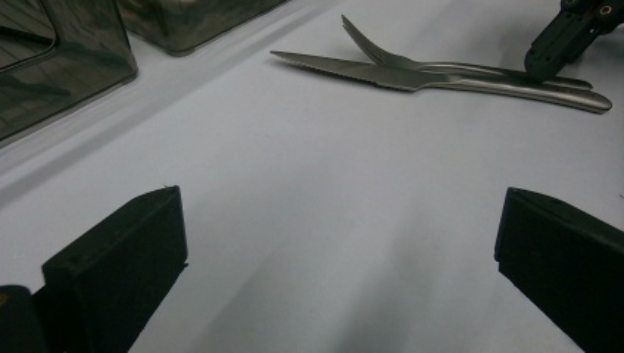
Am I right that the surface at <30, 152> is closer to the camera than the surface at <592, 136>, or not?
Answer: Yep.
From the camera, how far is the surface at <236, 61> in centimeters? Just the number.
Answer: 21.0
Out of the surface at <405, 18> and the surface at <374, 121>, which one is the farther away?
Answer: surface at <405, 18>
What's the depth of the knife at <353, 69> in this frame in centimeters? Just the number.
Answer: 20.8
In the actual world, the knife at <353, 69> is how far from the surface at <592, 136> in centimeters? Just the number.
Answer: 15.9
